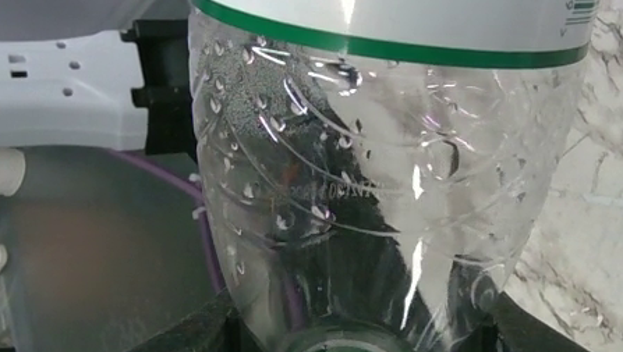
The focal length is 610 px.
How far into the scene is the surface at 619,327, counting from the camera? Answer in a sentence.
Relative to the camera, the surface at 619,327 sits at a depth of 32.3 cm.
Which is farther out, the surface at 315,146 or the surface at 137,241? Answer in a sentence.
Comparing how far the surface at 315,146 and the surface at 137,241 are from the camera, the farther is the surface at 137,241.
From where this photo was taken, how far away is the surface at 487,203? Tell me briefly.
The camera depth at the surface at 487,203 is 8.3 cm.
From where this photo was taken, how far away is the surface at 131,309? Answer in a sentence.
The photo places the surface at 131,309 at a depth of 61.4 cm.
